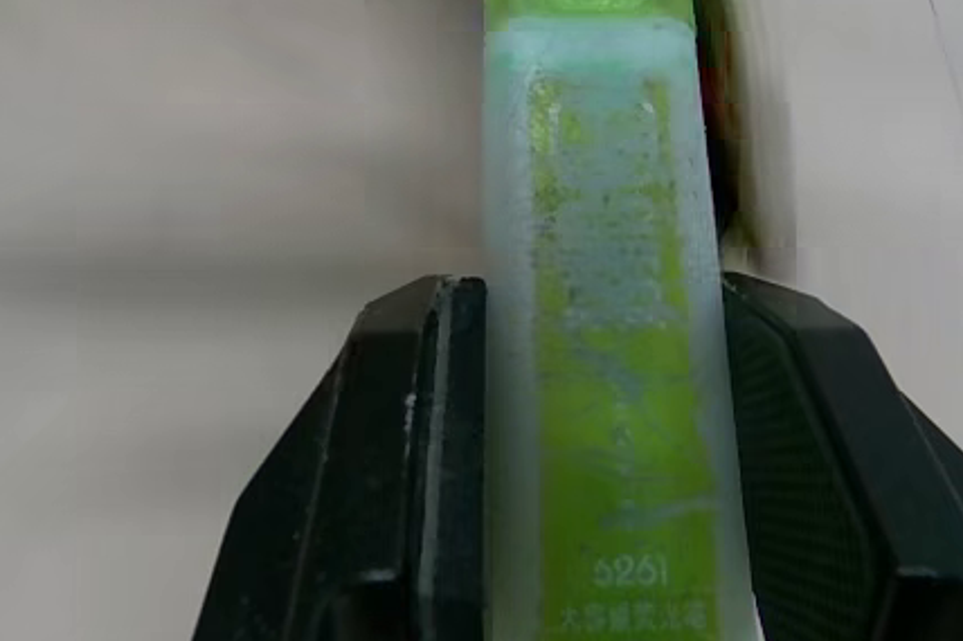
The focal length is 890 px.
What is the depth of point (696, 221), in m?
0.09
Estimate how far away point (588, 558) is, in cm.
7.8
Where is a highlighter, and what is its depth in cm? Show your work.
Pixel: (597, 347)
Edges: (490, 277), (719, 274)
Apparent size = √((719 − 490)² + (277 − 274)²) = 229 px
Physical size ≈ 2.3 cm
Depth = focal length × physical size ÷ apparent size = 890 × 2.3 ÷ 229 = 8.9 cm
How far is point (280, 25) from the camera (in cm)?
17.9
